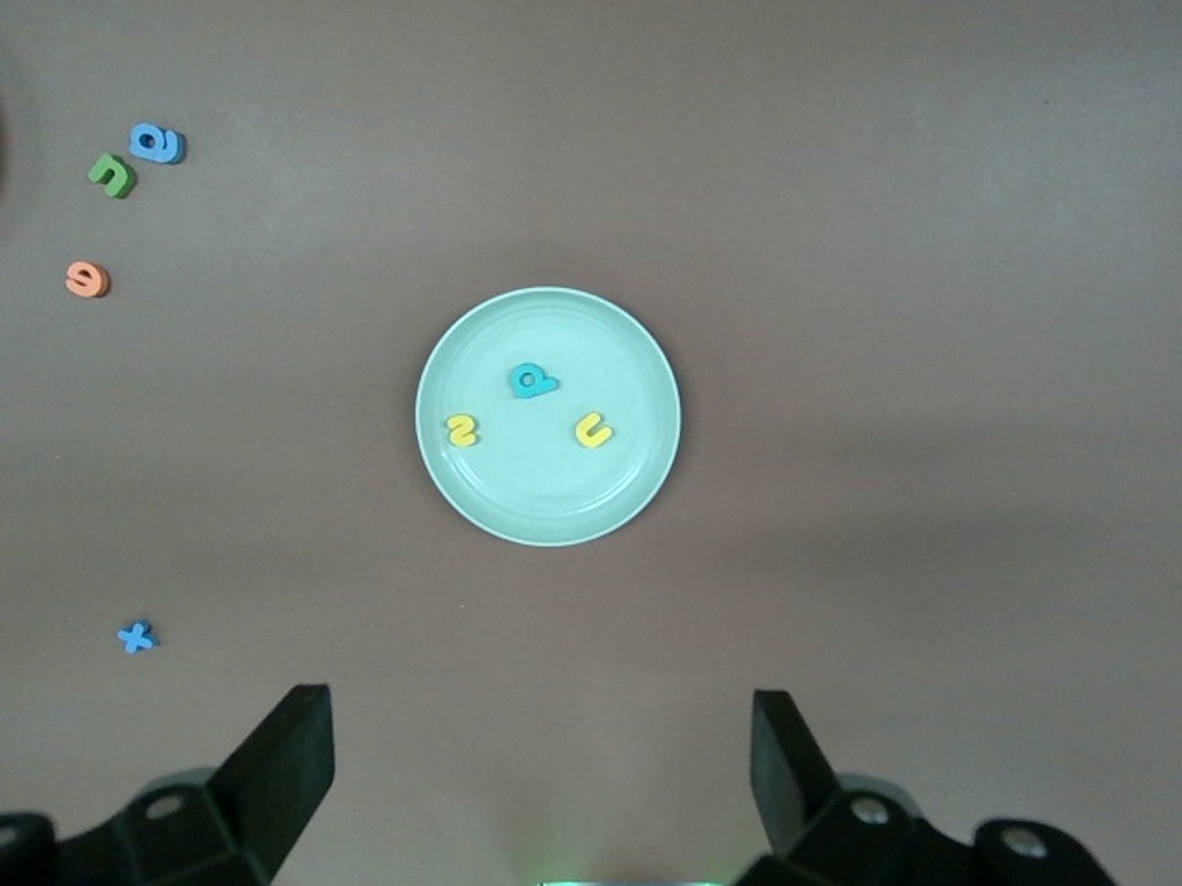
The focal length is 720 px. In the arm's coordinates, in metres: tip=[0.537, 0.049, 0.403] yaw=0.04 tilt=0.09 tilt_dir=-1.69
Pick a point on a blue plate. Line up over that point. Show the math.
Blue plate: pixel (547, 407)
Where the gripper would land: (583, 418)
Gap right in the picture ≈ -0.028 m
Gap up in the picture ≈ 0.009 m
Picture right, in the arm's axes = (cos(yaw), sin(yaw)) = (cos(0.04), sin(0.04)) = (0.999, 0.040)
Picture up, in the arm's axes = (-sin(yaw), cos(yaw)) = (-0.040, 0.999)
Move = gap right × picture right + gap up × picture up = -0.028 × (0.999, 0.040) + 0.009 × (-0.040, 0.999) = (-0.028, 0.008) m
New position = tip + move = (0.537, 0.049) + (-0.028, 0.008) = (0.509, 0.057) m
Distance to move = √((-0.028)² + 0.008²) = 0.029 m
Lined up before moving (within 0.02 m)? 0.029 ≥ 0.02, so no
